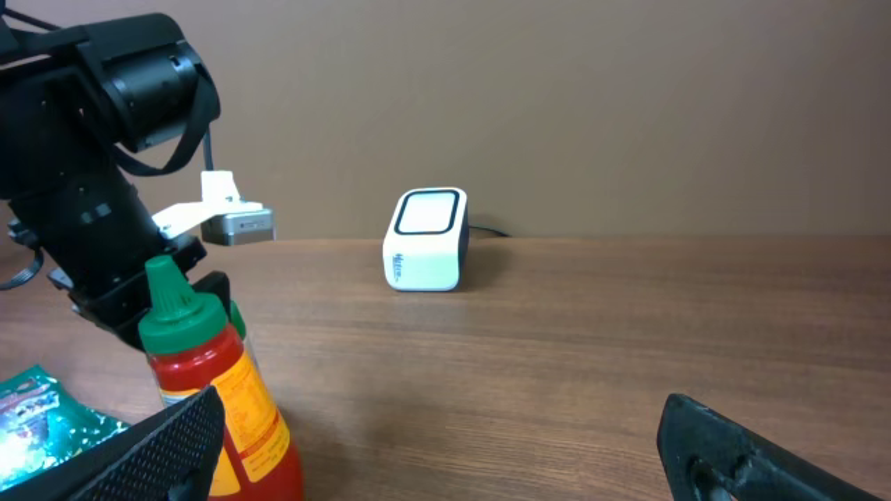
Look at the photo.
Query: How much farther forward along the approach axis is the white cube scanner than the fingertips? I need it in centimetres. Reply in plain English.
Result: About 40.5 centimeters, forward only.
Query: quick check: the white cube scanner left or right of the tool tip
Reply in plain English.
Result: Left, that's it.
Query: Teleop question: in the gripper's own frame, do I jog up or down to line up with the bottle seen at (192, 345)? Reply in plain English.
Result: Move the gripper down.
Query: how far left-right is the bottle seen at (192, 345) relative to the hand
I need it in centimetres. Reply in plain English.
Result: Close to 12.1 centimeters to the left.
